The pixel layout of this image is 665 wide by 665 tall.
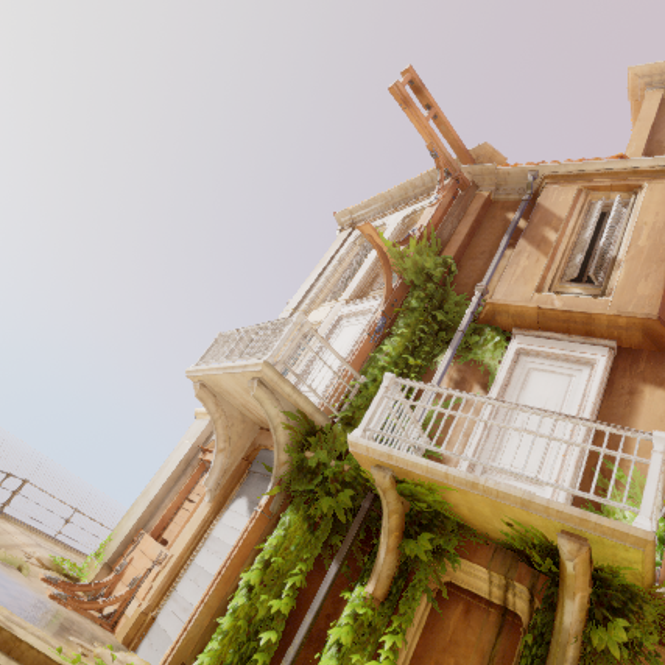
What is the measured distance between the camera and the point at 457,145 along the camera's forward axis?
1251 centimetres

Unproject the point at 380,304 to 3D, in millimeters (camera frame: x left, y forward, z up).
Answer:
(-1134, 11469, 655)

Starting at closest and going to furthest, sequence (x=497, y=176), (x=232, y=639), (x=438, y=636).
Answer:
(x=438, y=636)
(x=232, y=639)
(x=497, y=176)

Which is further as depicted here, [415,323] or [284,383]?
[415,323]

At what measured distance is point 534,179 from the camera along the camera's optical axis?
11.5 metres

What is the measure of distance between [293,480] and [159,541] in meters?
5.10

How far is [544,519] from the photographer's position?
204 inches

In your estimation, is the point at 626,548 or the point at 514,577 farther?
the point at 514,577

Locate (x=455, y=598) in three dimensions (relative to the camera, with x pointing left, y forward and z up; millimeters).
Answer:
(-1667, 6735, -3577)

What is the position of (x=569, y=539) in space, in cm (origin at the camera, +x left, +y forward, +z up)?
(-241, 504, -210)

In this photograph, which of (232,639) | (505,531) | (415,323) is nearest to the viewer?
(505,531)

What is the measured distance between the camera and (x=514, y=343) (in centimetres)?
883

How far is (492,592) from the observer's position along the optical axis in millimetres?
6504

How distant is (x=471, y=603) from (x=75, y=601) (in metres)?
7.26

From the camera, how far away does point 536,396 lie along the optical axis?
8.13 meters

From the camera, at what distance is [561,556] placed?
5266 mm

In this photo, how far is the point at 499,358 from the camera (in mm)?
8969

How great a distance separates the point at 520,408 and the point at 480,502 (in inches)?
48.4

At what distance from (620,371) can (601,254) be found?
7.99ft

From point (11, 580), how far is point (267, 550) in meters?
4.61

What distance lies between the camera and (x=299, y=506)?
8.17 meters

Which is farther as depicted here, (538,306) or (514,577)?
(538,306)

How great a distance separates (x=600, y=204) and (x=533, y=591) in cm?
756
